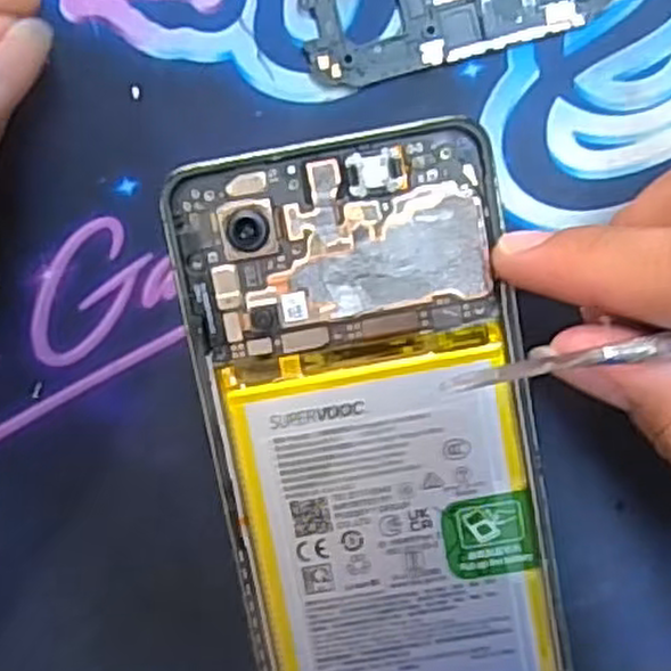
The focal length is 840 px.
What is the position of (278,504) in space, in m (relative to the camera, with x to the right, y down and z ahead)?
(-0.013, 0.040, 0.197)

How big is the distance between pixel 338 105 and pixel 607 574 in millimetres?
132

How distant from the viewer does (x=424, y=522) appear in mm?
197

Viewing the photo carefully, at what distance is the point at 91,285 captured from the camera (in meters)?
0.199

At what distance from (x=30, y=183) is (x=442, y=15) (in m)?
0.102

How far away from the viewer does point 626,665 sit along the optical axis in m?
0.211

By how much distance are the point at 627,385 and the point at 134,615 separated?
0.437 feet

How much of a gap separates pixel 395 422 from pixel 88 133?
0.318 feet

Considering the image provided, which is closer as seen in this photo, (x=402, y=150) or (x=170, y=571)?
(x=402, y=150)

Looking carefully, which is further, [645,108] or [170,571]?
[170,571]

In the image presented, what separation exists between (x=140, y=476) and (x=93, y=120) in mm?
85

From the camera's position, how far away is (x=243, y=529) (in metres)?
0.199

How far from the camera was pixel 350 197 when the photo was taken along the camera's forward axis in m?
0.186

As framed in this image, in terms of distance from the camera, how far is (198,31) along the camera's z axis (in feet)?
0.618

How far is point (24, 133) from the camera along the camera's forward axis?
7.63 inches

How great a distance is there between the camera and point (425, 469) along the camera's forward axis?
0.642ft

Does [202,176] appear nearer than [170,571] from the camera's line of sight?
Yes

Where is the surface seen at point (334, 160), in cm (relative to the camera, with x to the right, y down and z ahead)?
(0.0, -3.9, 18.5)

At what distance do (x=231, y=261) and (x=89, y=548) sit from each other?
82 millimetres

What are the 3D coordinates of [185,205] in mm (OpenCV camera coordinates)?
(-34, -29, 189)

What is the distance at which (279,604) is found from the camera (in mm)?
203
